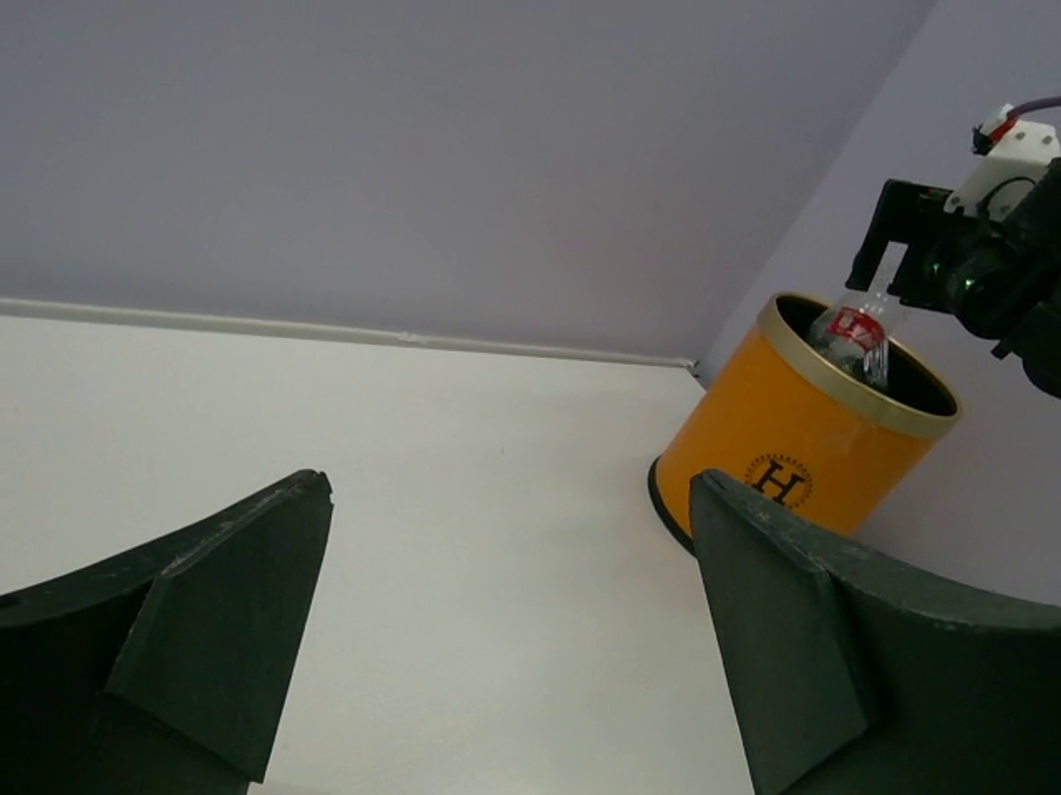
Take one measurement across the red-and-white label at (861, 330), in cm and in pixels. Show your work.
Real span ≈ 5.4 cm
Endpoints: (836, 317), (882, 341)
Span in the image = √((882 − 836)² + (341 − 317)²) = 52 px
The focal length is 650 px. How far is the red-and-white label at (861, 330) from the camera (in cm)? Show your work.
Distance from the camera = focal length × real span ÷ span in the image = 650 × 5.4 ÷ 52 = 67.5 cm
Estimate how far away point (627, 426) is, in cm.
87.8
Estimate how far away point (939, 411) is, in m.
0.666
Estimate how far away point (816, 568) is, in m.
0.088
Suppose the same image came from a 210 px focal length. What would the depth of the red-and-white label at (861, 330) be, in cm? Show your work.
Distance from the camera = focal length × real span ÷ span in the image = 210 × 5.4 ÷ 52 = 21.8 cm
